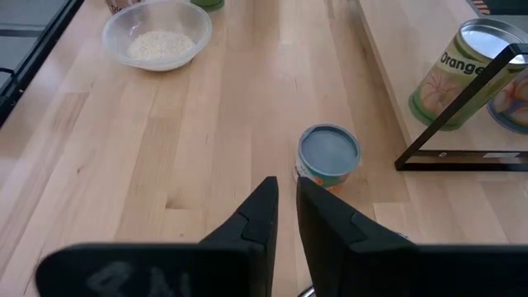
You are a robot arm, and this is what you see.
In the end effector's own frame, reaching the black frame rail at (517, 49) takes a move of 17 centimeters right, 6 centimeters up and 10 centimeters forward.
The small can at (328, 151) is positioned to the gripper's right.
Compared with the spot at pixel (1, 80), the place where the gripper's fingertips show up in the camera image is lower.
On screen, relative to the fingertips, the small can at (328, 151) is higher.
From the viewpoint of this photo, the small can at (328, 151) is 29 centimeters away.
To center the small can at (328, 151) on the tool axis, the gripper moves 6 centimeters right and 5 centimeters down.
